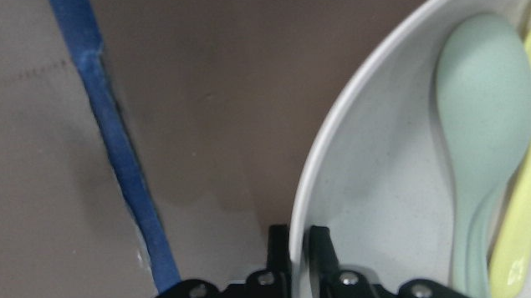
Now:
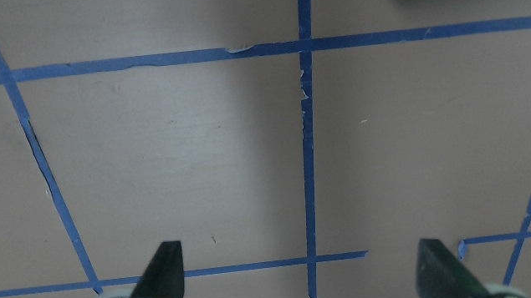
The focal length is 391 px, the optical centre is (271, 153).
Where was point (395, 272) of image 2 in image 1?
out of view
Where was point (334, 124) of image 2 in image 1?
out of view
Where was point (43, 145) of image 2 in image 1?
[136, 131]
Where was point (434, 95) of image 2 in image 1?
out of view
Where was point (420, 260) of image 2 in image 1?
on the gripper
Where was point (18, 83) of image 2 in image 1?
out of view
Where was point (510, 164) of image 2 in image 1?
out of view
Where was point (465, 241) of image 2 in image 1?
out of view
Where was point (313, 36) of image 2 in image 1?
out of view
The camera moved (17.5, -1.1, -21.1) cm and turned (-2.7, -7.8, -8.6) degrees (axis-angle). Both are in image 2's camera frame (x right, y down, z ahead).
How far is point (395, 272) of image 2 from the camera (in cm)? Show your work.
In image 1: out of view, so can't triangulate
Depth by eye ≈ 45.2 cm
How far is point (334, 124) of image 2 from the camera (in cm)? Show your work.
In image 1: out of view, so can't triangulate
Depth by eye ≈ 35.1 cm
